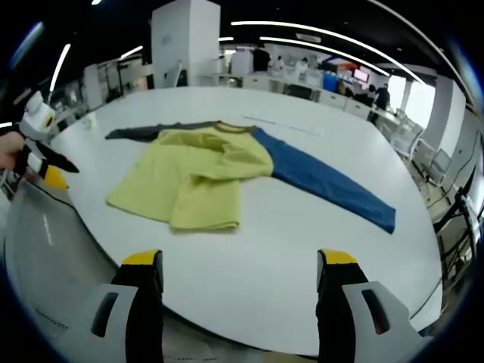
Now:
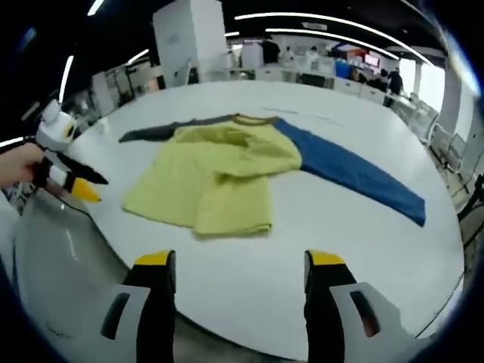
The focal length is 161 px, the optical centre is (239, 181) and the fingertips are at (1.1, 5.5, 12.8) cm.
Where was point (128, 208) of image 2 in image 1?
[112, 203]
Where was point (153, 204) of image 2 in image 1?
[134, 200]
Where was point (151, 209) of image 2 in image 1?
[133, 204]
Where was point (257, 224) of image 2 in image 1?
[226, 222]
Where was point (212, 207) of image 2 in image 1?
[187, 205]
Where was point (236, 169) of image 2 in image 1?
[212, 172]
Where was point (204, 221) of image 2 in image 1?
[180, 217]
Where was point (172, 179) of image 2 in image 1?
[153, 178]
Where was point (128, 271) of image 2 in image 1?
[114, 266]
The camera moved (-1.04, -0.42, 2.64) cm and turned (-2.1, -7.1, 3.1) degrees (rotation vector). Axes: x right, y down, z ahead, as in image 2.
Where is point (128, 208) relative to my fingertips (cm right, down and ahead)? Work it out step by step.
Same point in image 1: (112, 203)
Lens distortion: too large to triangulate
Estimated depth ≈ 23.7 cm
Right of the camera ≈ -19.8 cm
Down from the camera ≈ 4.8 cm
Offset = (right, down, depth) - fingertips = (-19.8, 4.8, 23.7) - (1.1, 5.5, 12.8) = (-20.9, -0.7, 10.9) cm
Would closing now pinch that exact spot? no
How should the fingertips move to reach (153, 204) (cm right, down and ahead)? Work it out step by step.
Same point in image 1: (134, 200)
Lens distortion: too large to triangulate
Estimated depth ≈ 24.1 cm
Right of the camera ≈ -14.5 cm
Down from the camera ≈ 3.8 cm
Offset = (right, down, depth) - fingertips = (-14.5, 3.8, 24.1) - (1.1, 5.5, 12.8) = (-15.6, -1.7, 11.3) cm
Would closing now pinch that exact spot? no
